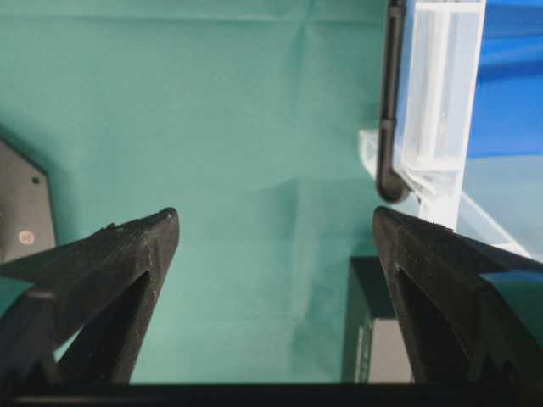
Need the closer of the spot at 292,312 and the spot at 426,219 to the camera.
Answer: It looks like the spot at 426,219 is nearer.
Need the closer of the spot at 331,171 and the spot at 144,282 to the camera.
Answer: It looks like the spot at 144,282 is nearer.
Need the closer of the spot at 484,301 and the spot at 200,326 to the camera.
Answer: It looks like the spot at 484,301 is nearer.
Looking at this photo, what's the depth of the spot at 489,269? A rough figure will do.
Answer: Depth: 11 centimeters.
